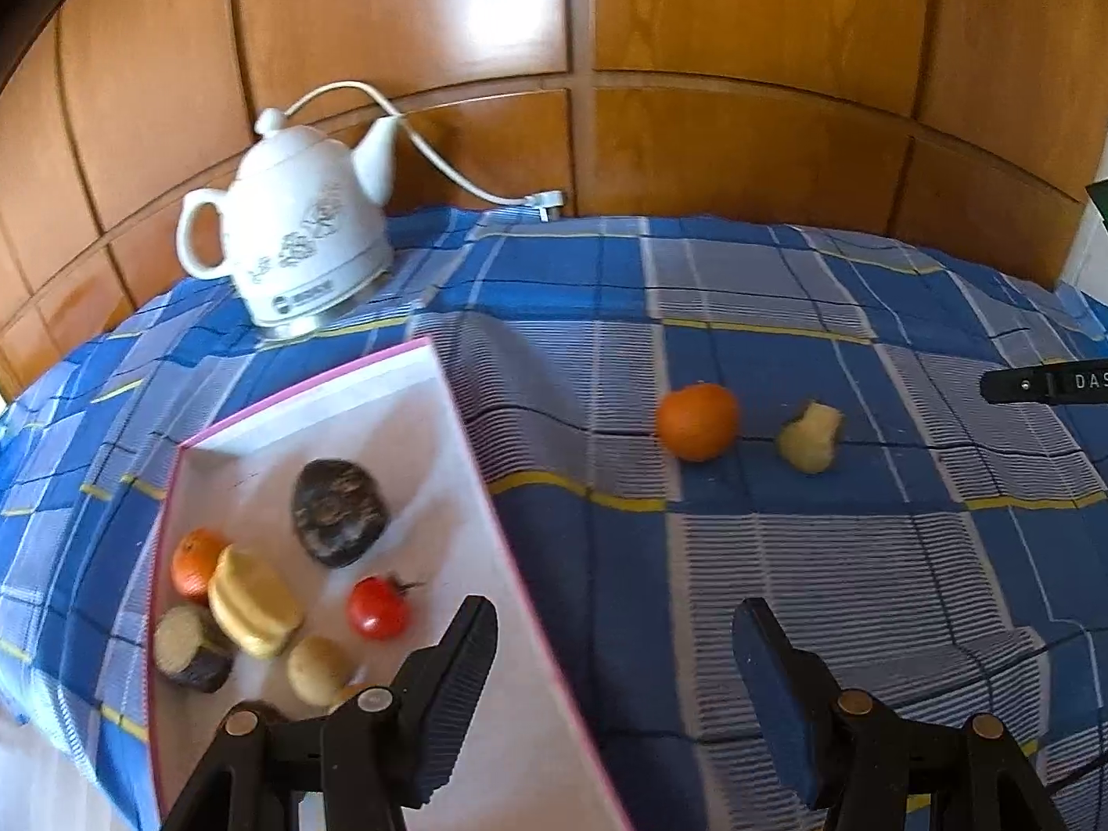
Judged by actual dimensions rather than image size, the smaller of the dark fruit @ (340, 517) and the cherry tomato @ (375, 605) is the cherry tomato.
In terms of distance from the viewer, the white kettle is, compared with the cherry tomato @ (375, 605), farther.
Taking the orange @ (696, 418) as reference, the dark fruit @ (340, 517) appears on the left side in the photo.
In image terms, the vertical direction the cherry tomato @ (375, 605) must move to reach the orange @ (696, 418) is up.
